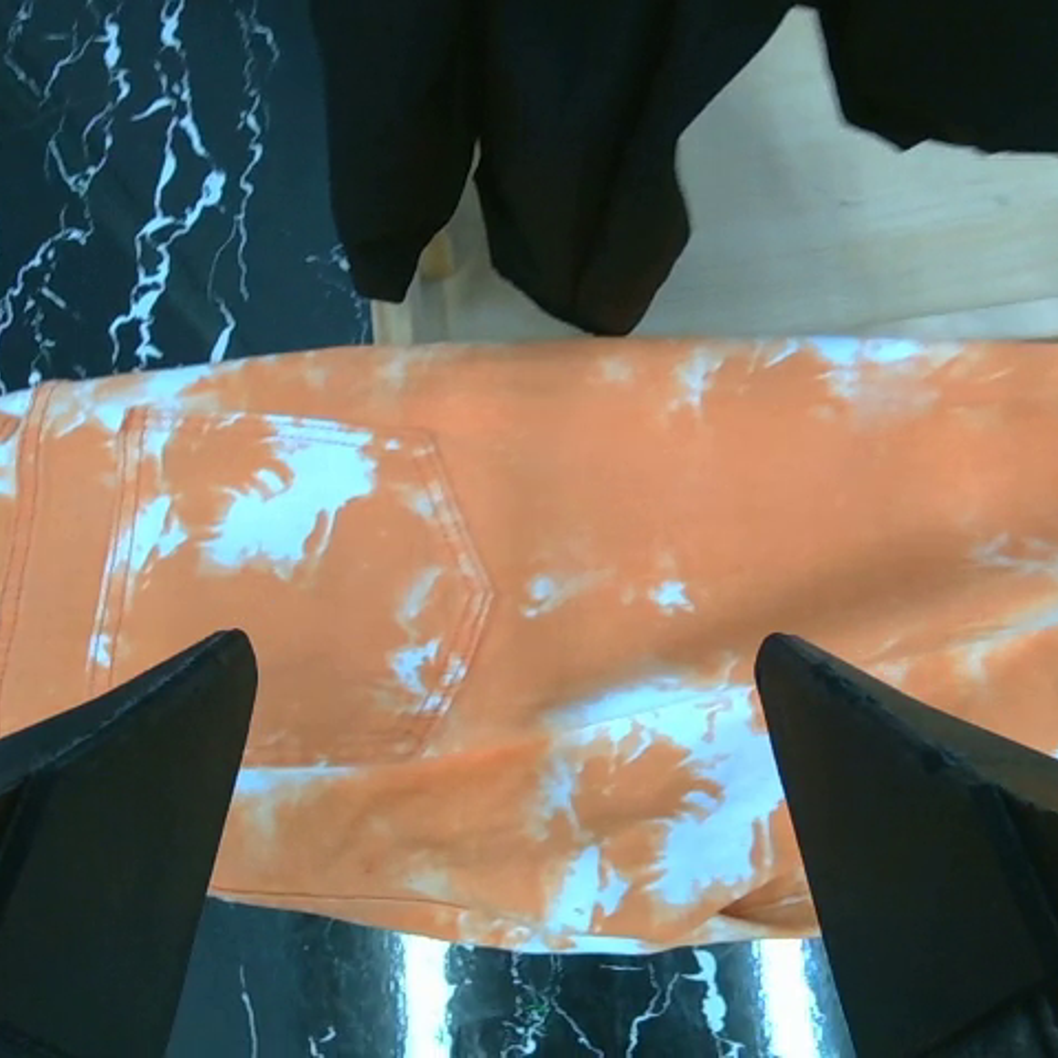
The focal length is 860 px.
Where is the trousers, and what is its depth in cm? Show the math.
Position in the image: (589, 574)
Edge pixels: (522, 347), (522, 948)
Size in the image = 948 - 347 = 601 px
True size ≈ 22.7 cm
Depth = focal length * true size / size in the image = 860 * 22.7 / 601 = 32.5 cm
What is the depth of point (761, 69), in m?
0.43
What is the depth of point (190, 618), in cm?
33.2
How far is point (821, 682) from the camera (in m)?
0.12
